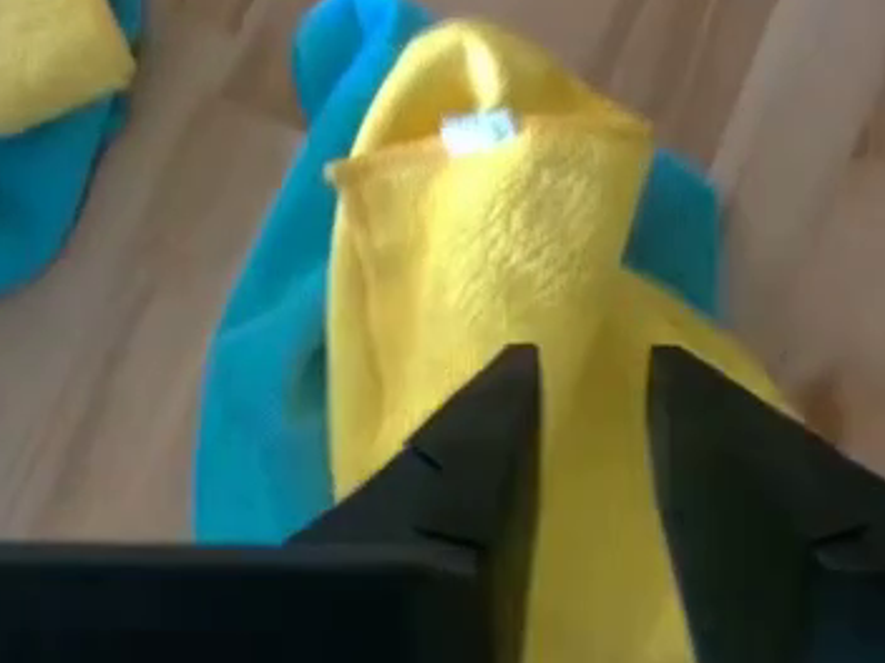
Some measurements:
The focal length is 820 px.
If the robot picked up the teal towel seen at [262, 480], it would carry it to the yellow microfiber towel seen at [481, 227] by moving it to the right in the frame.
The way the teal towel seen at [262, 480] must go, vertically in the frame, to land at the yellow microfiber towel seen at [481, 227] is up.
